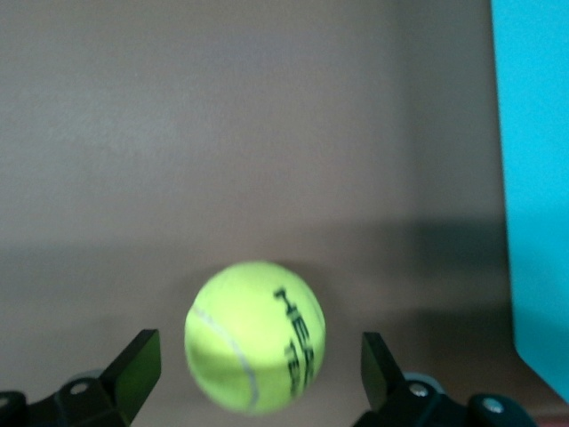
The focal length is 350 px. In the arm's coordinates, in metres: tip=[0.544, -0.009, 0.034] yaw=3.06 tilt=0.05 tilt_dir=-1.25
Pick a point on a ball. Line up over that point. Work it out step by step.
Ball: pixel (255, 334)
Spot straight below the gripper: (264, 340)
Offset right in the image ≈ -0.001 m
Offset up in the image ≈ 0.016 m
Image right, in the arm's axes = (cos(yaw), sin(yaw)) = (cos(3.06), sin(3.06)) = (-0.997, 0.082)
Image up, in the arm's axes = (-sin(yaw), cos(yaw)) = (-0.082, -0.997)
Move = offset right × image right + offset up × image up = -0.001 × (-0.997, 0.082) + 0.016 × (-0.082, -0.997) = (0.000, -0.016) m
New position = tip + move = (0.544, -0.009) + (0.000, -0.016) = (0.544, -0.025) m
Length of the move = √(0.000² + (-0.016)²) = 0.016 m
Already lined up (within 0.02 m)? 0.016 < 0.02, so yes
